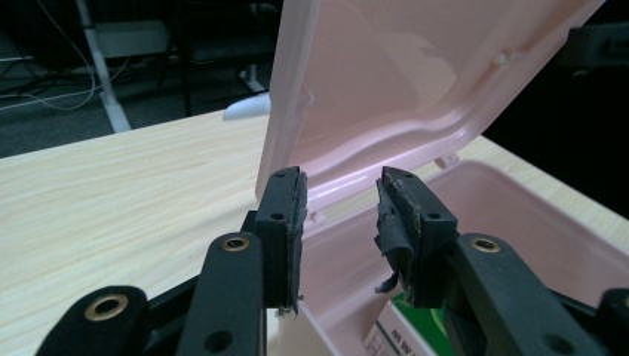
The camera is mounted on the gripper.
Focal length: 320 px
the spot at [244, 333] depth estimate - 5 cm.
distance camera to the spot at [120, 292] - 6 cm.
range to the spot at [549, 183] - 49 cm.
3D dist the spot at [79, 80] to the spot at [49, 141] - 54 cm.
